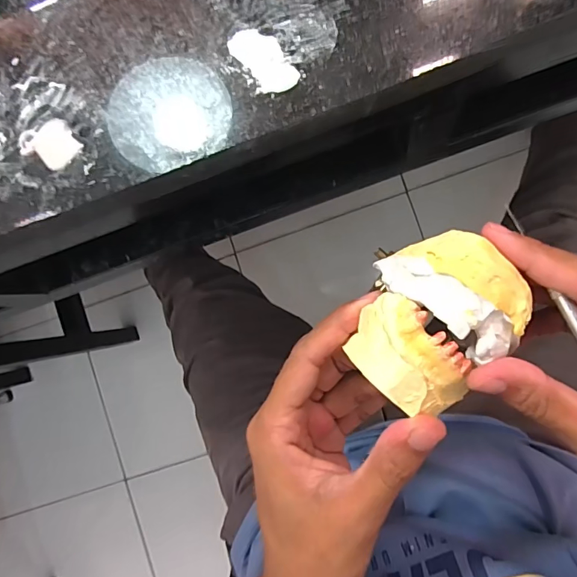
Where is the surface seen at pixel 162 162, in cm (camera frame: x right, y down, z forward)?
(-5.3, -5.5, 19.3)

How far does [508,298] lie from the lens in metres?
0.16

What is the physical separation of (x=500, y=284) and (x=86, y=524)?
1.29m

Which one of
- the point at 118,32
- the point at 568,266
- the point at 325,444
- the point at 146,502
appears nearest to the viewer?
the point at 568,266

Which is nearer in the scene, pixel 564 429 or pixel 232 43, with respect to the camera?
pixel 564 429

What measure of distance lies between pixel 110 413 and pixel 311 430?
0.97 m

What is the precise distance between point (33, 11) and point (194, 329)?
43.1cm

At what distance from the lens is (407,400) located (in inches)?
6.56

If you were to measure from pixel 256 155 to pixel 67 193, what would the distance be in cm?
8.4

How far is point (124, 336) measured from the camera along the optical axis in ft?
3.26

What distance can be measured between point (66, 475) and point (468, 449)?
1.04 meters

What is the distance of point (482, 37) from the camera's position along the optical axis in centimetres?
16.2

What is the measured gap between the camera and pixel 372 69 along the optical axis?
173 mm

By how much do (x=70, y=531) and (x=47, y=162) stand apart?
3.932 ft

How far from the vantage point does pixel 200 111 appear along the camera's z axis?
189mm

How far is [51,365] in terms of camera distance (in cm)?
108.5

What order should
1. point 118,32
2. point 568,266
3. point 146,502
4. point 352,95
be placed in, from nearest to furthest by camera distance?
point 568,266 < point 352,95 < point 118,32 < point 146,502

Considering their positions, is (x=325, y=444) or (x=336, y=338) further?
(x=325, y=444)

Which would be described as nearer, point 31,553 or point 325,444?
point 325,444

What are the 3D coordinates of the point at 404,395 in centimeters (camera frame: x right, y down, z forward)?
(4.7, 4.2, 16.6)

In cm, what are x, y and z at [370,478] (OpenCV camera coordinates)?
(3.5, 7.8, 17.6)

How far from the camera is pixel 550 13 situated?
15.7 centimetres

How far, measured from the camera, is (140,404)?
1143 mm
